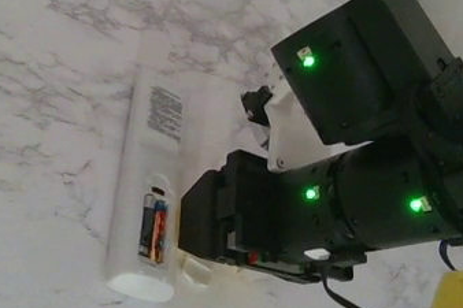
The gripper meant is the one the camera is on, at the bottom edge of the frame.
The gripper needs to line up with the remote seen at x=152, y=158; what side-to-side move does that take? A rough figure will do.
left: 9 mm
How far back from the lens is the remote seen at x=152, y=158? A rough figure will do.
397 mm
